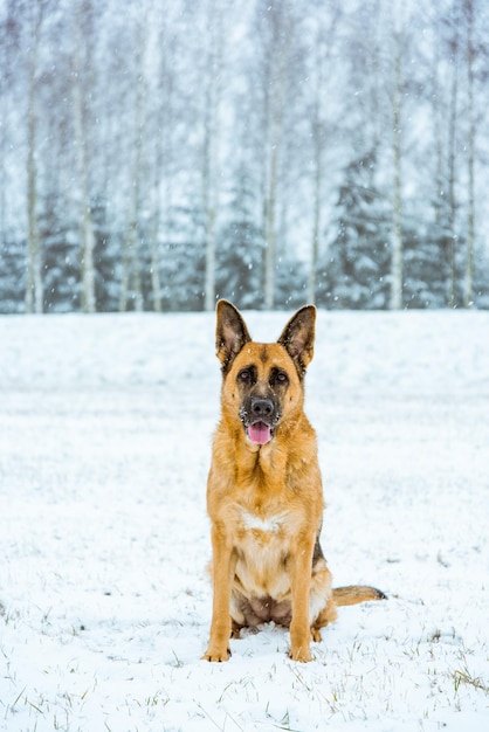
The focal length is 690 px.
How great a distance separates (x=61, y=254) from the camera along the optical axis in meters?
33.8

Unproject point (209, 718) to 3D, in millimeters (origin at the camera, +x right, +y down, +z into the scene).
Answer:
(-157, 1607, 3121)

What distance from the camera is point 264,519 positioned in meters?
3.98

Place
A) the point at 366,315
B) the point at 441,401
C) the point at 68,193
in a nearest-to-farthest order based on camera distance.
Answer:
the point at 441,401
the point at 366,315
the point at 68,193

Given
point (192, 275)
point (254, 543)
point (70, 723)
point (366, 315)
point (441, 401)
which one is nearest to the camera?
point (70, 723)

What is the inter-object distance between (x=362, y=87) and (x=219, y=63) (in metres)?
5.56

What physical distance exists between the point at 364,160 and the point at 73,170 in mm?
11825

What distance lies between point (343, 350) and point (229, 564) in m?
16.4

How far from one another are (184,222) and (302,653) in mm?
30436

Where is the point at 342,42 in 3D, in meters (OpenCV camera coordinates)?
(3.64, -12.04, 25.50)

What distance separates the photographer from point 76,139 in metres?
25.2

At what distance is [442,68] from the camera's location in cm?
2572

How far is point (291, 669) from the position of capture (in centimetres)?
374

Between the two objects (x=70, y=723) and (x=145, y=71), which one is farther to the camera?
(x=145, y=71)

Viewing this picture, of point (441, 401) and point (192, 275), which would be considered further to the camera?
point (192, 275)

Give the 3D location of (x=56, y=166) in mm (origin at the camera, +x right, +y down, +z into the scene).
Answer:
(-7583, -8055, 27672)

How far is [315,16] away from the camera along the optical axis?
25.5 m

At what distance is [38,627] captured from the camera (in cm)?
449

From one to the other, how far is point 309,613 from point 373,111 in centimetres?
2527

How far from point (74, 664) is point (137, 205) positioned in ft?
82.0

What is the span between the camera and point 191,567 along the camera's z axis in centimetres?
614

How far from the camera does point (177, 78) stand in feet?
84.5
